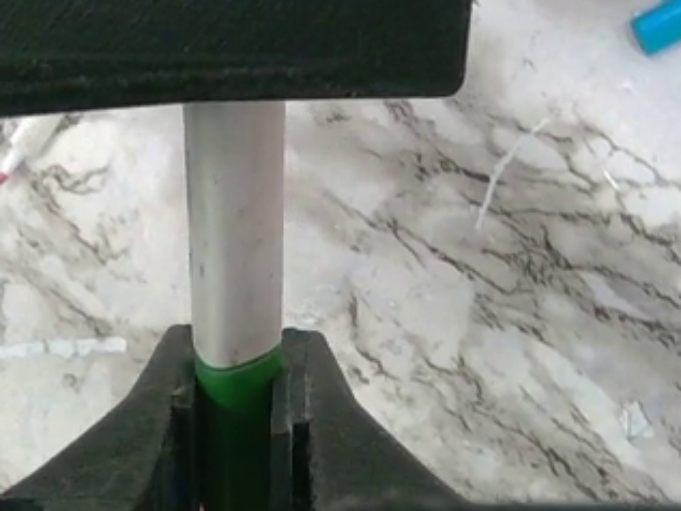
Q1. what is distance between the thin white-grey pen at [237, 205] and the green pen cap at [237, 441]
[cm]
A1. 3.8

Q2. what is distance between the surface at [503, 24] and the surface at [153, 192]
[cm]
A2. 13.4

Q3. what is distance between the surface at [110, 445] and the surface at [477, 299]
[cm]
A3. 18.6

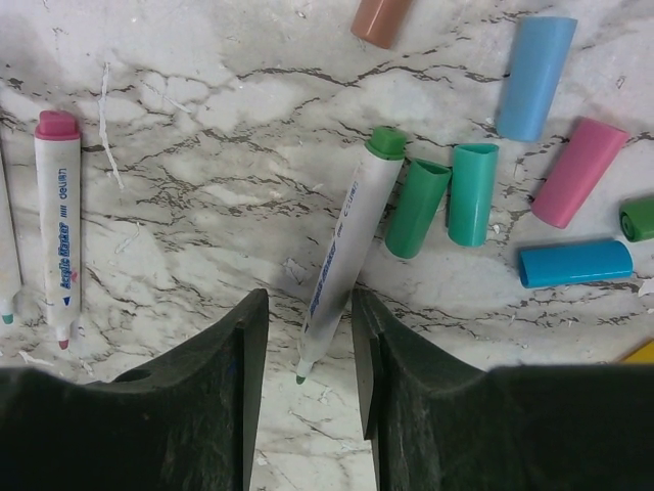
Q4. what is distance between the surface at [419, 18] and the surface at [487, 268]
[cm]
A4. 8.2

Q5. what is distance between the surface at [495, 288] and the surface at [418, 318]
[cm]
A5. 3.0

Q6. what is distance between the surface at [201, 39] and the surface at [607, 330]
[cm]
A6. 16.9

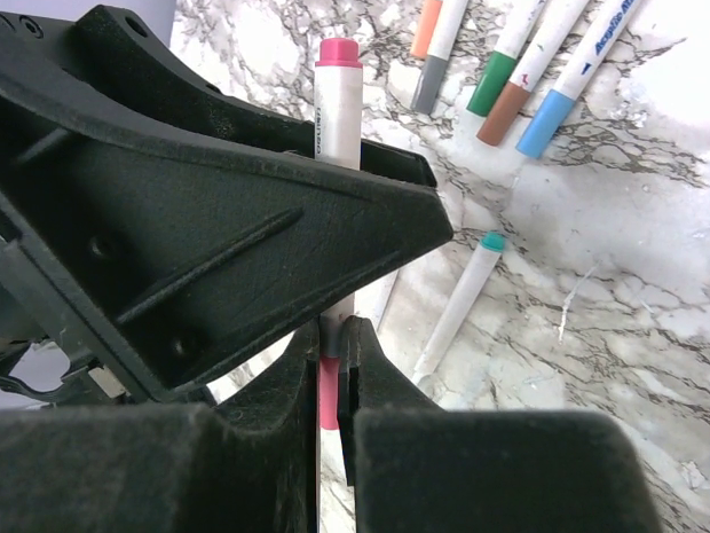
Q7. what is distance between the surface at [701, 480] and the surface at [515, 249]
[cm]
A7. 12.2

Q8. what is distance between the surface at [91, 269] and the surface at [63, 264]
[cm]
A8. 0.6

Q9. what is distance between the surface at [304, 181] and the surface at [449, 20]
[cm]
A9. 19.1

